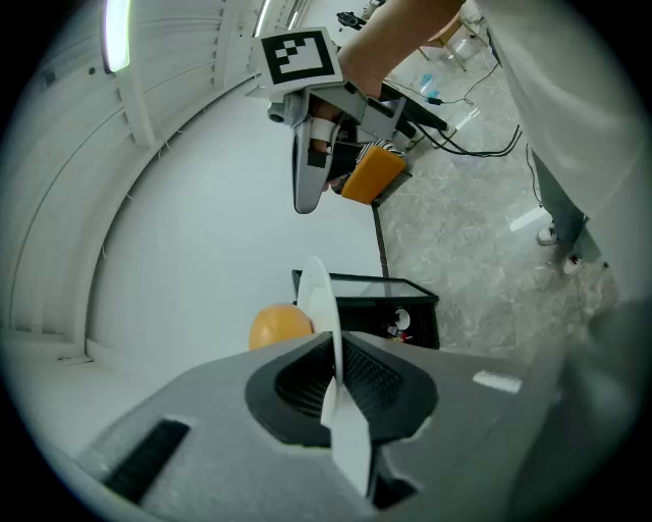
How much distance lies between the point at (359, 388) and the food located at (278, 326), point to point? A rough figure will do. Just about 9 cm.
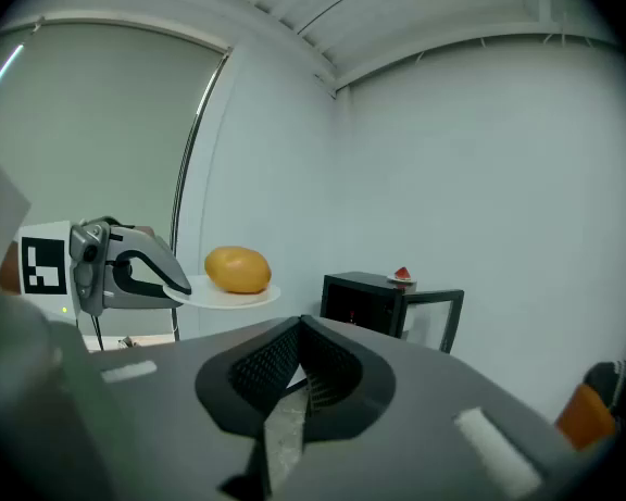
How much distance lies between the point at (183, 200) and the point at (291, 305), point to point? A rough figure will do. Just about 85 cm.
